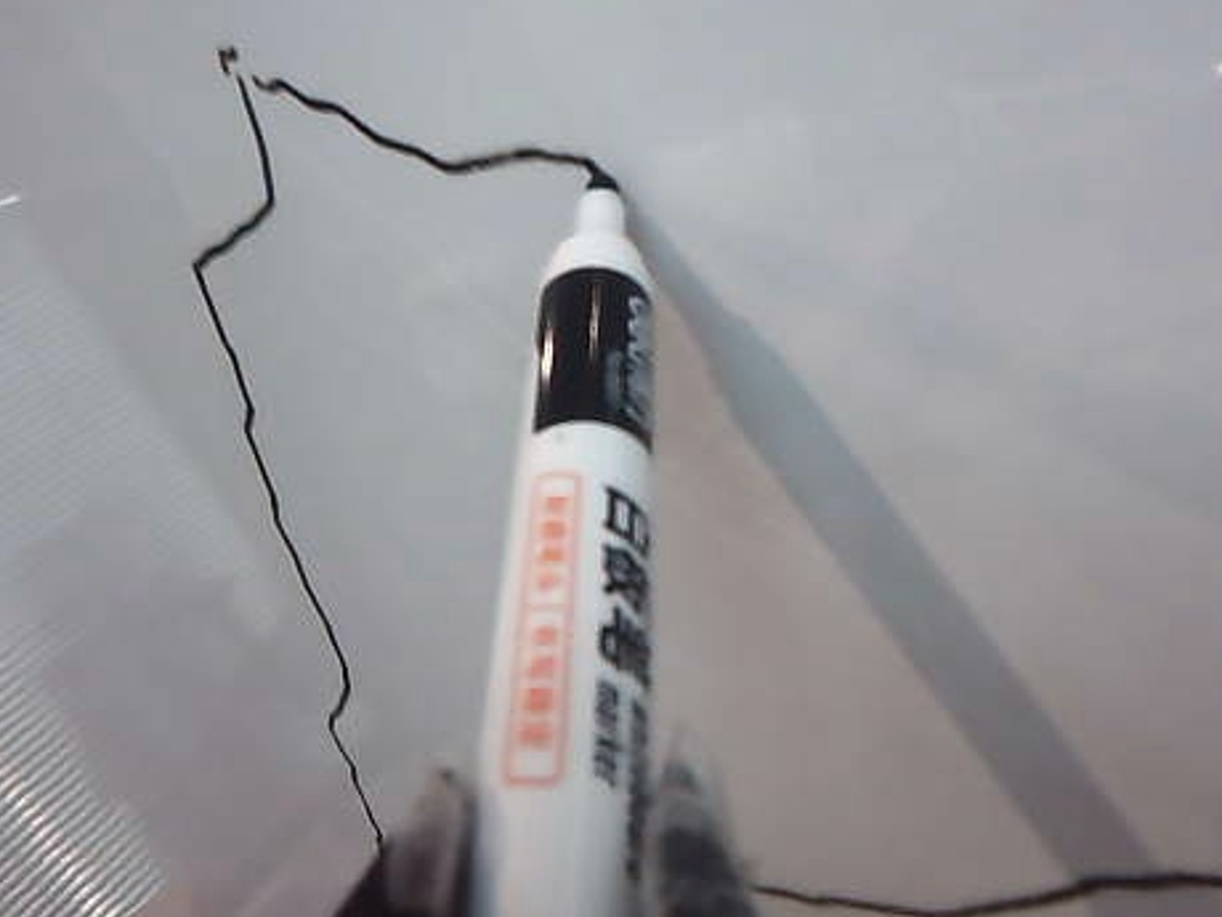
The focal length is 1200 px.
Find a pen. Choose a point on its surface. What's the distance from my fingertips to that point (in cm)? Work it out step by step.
Where the fingertips would meet: at (560, 793), depth ~ 9.6 cm
Pen: at (575, 567), depth ~ 10.9 cm
Ahead = object depth - fingertip depth = 10.9 - 9.6 = 1.3 cm
Right of the fingertips ~ 0.0 cm
Down from the fingertips ~ -1.5 cm
Straight-line distance = sqrt(ahead**2 + right**2 + down**2) = sqrt(1.3**2 + 0.0**2 + (-1.5)**2) = 2.0 cm
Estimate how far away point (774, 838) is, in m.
0.242
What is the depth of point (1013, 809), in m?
0.202
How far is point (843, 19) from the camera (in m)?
0.148
